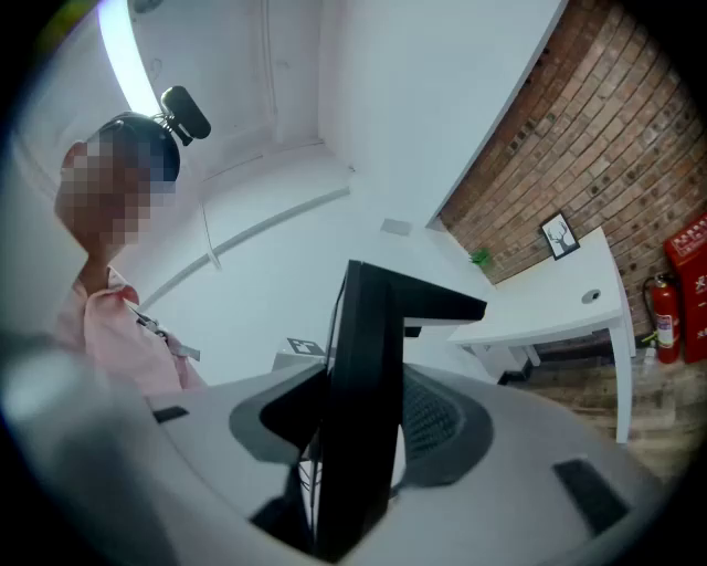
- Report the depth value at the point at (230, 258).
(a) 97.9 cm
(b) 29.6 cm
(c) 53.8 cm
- a
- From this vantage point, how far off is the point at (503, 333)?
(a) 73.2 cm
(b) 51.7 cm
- b
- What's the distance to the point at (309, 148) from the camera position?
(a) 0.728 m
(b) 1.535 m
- b
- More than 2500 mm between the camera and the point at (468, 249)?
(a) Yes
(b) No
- b
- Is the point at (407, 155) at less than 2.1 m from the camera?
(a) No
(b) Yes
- b
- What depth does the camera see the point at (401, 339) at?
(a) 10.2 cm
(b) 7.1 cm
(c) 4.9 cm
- a
